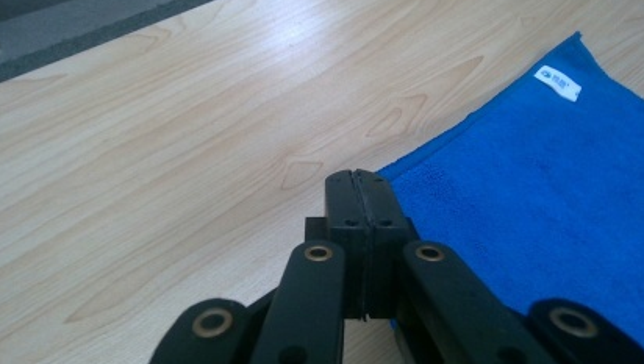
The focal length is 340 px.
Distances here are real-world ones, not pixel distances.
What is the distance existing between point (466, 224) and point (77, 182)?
0.231m

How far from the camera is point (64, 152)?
0.208 metres

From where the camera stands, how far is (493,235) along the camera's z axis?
197 mm

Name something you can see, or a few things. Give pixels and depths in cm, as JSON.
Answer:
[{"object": "cloth", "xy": [535, 172], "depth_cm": 21.9}]

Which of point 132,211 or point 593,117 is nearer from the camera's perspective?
point 132,211

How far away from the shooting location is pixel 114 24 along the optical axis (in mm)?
1110

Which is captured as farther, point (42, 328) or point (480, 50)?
point (480, 50)

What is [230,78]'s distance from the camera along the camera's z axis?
0.811 feet

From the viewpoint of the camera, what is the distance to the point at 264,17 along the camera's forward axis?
0.929 ft

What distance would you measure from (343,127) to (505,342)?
19.2cm

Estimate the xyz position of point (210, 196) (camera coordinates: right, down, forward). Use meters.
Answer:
(-0.066, 0.008, 0.200)

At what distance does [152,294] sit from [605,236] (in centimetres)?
25.7

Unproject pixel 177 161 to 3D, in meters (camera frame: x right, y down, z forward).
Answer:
(-0.090, -0.013, 0.210)

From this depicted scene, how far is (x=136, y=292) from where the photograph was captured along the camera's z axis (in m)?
0.171

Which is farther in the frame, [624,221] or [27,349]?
[624,221]

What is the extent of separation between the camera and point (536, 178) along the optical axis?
0.711ft

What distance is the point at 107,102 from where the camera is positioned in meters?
0.229

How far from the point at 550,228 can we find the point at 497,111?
9.0 cm
